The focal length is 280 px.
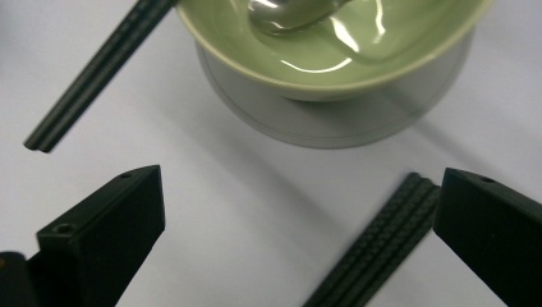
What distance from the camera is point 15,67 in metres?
0.182

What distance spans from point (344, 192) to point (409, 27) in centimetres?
8.8

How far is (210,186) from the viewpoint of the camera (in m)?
0.161

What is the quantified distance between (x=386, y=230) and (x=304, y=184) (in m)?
0.049

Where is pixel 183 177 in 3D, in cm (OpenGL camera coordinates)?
(-5.1, -1.4, -16.3)

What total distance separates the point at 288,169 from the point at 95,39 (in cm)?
15.0

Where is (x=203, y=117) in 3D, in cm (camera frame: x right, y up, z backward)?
(-4.0, 2.2, -16.6)

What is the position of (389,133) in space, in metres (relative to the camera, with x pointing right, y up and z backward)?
(0.065, 0.011, -0.152)

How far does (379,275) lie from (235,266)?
0.077 meters

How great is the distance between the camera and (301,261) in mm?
151

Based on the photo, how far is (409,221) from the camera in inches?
5.66

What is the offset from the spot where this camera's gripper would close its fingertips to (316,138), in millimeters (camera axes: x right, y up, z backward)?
(17, 15, -43)

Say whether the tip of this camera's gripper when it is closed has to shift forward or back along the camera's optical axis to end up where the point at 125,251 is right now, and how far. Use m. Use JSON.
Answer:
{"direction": "back", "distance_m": 0.044}

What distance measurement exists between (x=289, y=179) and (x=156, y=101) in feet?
0.308

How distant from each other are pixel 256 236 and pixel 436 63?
13.9cm

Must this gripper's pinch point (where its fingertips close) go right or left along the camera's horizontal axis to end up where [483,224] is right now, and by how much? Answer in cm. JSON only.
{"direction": "right", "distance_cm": 4.6}

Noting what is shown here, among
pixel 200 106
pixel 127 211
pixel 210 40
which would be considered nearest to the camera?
pixel 127 211

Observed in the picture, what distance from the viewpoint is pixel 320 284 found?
148 mm

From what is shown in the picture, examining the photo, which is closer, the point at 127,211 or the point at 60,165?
the point at 127,211

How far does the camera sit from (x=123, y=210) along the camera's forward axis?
0.067 m

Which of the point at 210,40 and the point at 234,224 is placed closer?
the point at 210,40

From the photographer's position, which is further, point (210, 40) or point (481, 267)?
point (210, 40)

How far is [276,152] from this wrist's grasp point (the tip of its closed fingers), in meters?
0.047

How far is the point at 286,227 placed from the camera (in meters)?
0.154

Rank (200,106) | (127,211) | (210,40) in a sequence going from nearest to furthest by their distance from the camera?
(127,211) < (210,40) < (200,106)

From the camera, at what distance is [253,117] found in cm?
16.0

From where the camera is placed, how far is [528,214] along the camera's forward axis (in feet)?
0.198
